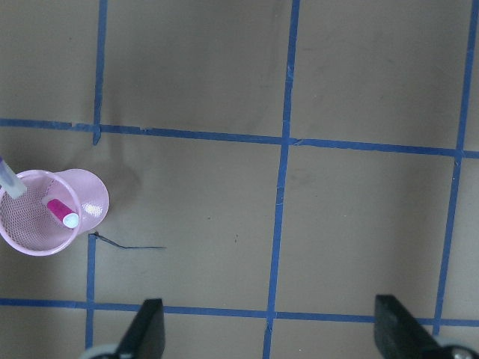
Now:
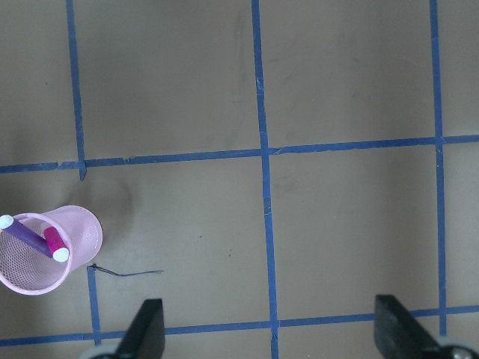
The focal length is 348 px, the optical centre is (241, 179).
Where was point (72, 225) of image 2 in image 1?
[82, 190]
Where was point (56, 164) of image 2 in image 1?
[70, 124]
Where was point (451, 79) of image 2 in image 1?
out of view
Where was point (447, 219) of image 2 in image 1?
[455, 232]
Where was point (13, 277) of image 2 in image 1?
[15, 234]
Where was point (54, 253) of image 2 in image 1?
[65, 217]
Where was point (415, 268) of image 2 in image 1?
[417, 276]
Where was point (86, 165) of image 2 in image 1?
[101, 130]
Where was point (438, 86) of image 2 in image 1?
[466, 99]
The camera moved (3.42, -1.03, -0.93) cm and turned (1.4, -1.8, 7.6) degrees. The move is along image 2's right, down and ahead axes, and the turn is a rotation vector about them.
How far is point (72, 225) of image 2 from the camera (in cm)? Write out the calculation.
In image 1: (82, 190)
Lens distortion: small
Corrected for the turn = (82, 190) rotated by (-1.4, 1.8, -7.6) degrees = (98, 218)
Parallax in x = 98 - 72 = 26 px
Pixels from centre = 98 - 241 = -143 px
Depth = (focal length * move right - pixels from centre * move ahead) / parallax = (348 * 3.42 - (-143) * (-0.93)) / 26 = (1190.16 - 132.99) / 26 = 1057.17 / 26 = 40.7 cm
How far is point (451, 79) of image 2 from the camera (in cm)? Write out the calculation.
In image 1: out of view, so can't triangulate
Depth by eye: about 46.7 cm
